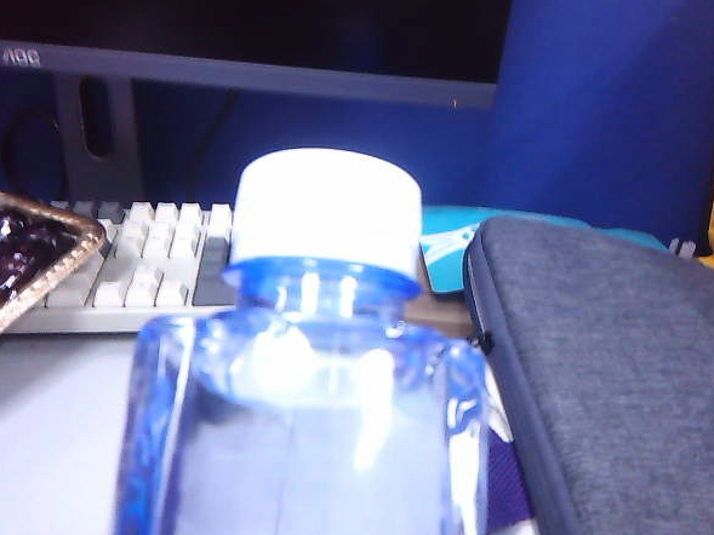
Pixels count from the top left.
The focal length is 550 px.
I want to know how far the spot at pixel (x=628, y=155) is from the camera.
51.7 cm

I want to know how far the spot at pixel (x=668, y=45) is from the camera.
47.3 cm

I want to know how far the spot at pixel (x=503, y=518) is from the camera.
21.6 cm

I want to know how far the spot at pixel (x=204, y=34) is from the camera.
36.1 cm

I want to know how far the spot at pixel (x=126, y=56) is from the camera.
36.7 cm

I want to know how far the spot at pixel (x=66, y=223) is from the camera.
38.0 cm

Give the 3D distance separating the spot at pixel (x=126, y=56) and the spot at pixel (x=668, y=45).
43.5 cm

